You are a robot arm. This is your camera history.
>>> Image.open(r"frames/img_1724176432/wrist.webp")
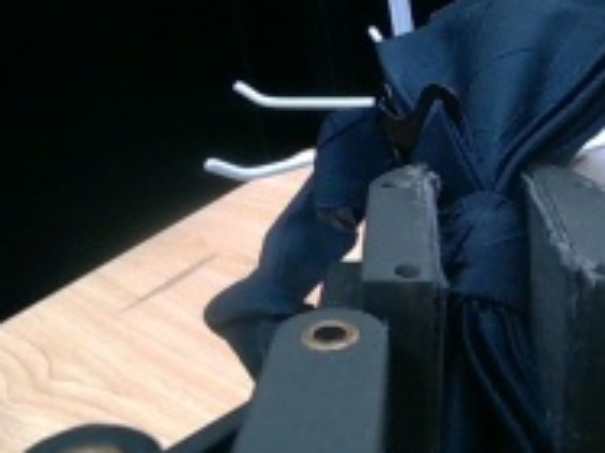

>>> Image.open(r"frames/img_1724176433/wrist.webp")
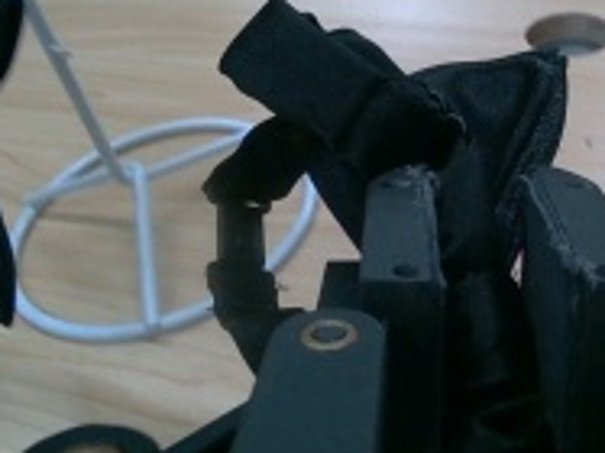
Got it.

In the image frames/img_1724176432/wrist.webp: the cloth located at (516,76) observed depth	10.7 centimeters
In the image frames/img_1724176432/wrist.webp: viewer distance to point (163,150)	134.1 centimeters
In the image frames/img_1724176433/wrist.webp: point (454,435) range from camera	8.4 centimeters
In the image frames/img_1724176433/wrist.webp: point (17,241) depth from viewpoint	33.4 centimeters
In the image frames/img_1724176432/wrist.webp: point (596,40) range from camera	10.4 centimeters
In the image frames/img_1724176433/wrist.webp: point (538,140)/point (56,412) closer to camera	Point (538,140)
